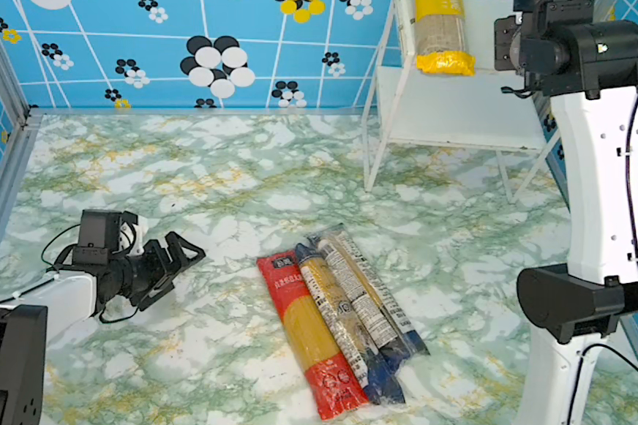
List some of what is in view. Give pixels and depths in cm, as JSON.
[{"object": "red spaghetti bag", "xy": [326, 372], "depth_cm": 82.5}, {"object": "yellow spaghetti bag", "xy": [441, 47], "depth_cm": 80.0}, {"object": "white two-tier shelf", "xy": [457, 113], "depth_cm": 104.3}, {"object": "dark blue clear spaghetti bag", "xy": [365, 355], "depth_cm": 83.2}, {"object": "clear striped spaghetti bag", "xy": [380, 317], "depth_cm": 88.6}]
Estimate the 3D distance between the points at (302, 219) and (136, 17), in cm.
52.4
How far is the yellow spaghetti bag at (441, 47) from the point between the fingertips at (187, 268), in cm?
54.2
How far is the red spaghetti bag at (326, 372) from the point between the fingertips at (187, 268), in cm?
28.3
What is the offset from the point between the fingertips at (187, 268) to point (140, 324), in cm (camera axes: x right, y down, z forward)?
-7.8, 9.4, -1.1
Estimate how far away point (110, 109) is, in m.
1.28
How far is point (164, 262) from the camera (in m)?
0.83
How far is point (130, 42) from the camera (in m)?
1.13
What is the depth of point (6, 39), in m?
1.13
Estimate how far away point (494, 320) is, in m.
0.92
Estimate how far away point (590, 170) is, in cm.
49.5
